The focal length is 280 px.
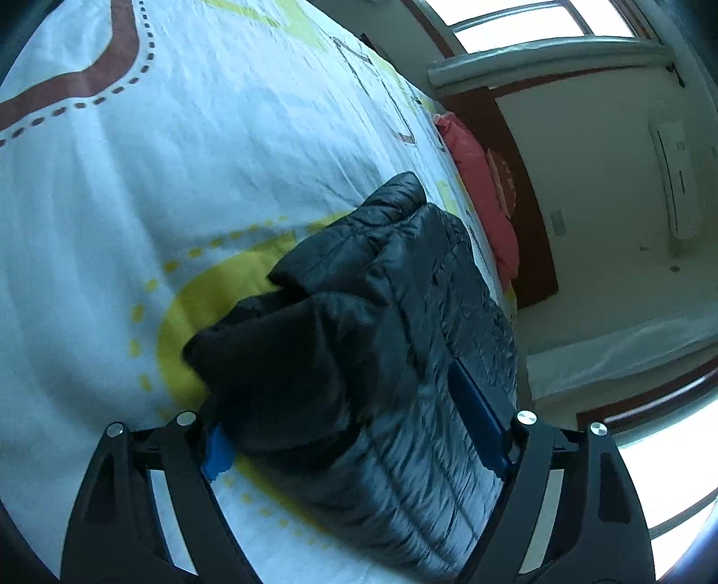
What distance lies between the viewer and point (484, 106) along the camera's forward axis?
116.7cm

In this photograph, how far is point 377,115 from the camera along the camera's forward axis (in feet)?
1.09

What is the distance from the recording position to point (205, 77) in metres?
0.10

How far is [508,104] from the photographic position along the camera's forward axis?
1.14 meters

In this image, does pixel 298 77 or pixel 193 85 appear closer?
pixel 193 85

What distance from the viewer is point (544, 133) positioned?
1.14 meters

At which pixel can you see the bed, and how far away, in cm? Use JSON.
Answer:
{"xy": [202, 157], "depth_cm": 10.1}

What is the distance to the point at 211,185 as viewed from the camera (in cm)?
10.4

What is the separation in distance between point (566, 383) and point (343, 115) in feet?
3.36

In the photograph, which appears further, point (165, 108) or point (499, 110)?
point (499, 110)

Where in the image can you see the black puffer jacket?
(382, 342)

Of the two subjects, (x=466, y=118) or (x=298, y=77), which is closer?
(x=298, y=77)

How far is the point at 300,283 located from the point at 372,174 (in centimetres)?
17.5

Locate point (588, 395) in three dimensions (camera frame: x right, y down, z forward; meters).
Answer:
(0.911, 0.406, 0.769)

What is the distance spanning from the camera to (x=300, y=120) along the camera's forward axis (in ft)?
0.56

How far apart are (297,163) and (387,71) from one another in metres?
0.64

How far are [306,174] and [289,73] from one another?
0.11 metres

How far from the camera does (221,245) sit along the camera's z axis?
104 mm

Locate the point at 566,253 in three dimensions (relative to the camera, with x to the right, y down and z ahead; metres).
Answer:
(1.283, -0.247, 1.360)
